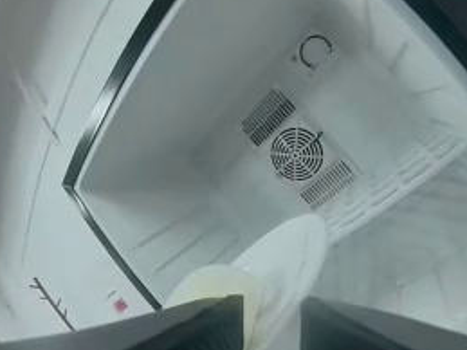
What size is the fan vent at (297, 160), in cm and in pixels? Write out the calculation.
Real size: about 7.9 cm
Edge pixels: (297, 128), (297, 181)
Size in pixels = 181 - 128 = 53 px
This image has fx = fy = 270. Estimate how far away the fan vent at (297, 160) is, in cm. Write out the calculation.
Depth = focal length * real size / size in pixels = 270 * 7.9 / 53 = 40.2 cm
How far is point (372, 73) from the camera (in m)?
0.34
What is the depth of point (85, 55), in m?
1.14
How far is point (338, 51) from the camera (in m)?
0.35
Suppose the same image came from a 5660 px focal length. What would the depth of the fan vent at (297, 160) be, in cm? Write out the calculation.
Depth = focal length * real size / size in pixels = 5660 * 7.9 / 53 = 843.7 cm
